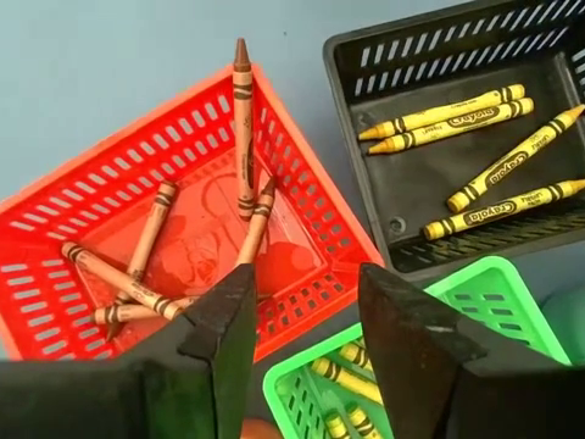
Work out how far the black tray near column 492, row 135 is from the camera's viewpoint. In millimeters, please.
224 millimeters

How far does the camera sit from the green tray near column 513, row 300, in millimeters?
165 millimeters

The red tray near column 31, row 261 closer than 100 millimeters to the lens? Write 1 for yes and 0 for no.
0

I'd like the distance from the camera to the spot at column 166, row 62. In millimeters, please.
231 millimeters

